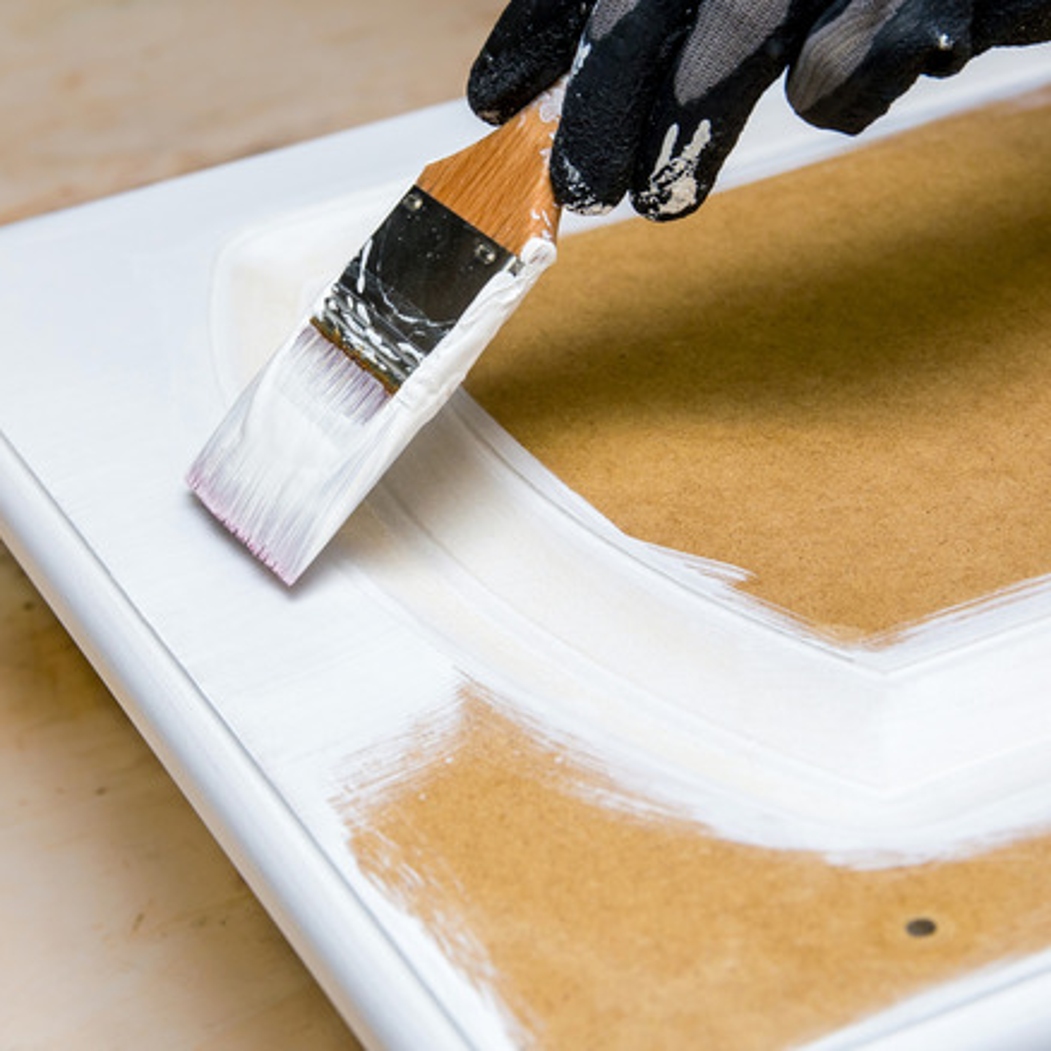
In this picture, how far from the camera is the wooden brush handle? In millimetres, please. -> 935 mm.
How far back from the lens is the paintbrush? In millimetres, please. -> 941 mm.
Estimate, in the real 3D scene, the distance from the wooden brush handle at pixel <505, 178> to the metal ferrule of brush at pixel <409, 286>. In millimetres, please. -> 45 mm.
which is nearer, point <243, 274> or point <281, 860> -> Point <281, 860>.
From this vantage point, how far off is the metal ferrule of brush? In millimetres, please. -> 945 mm.
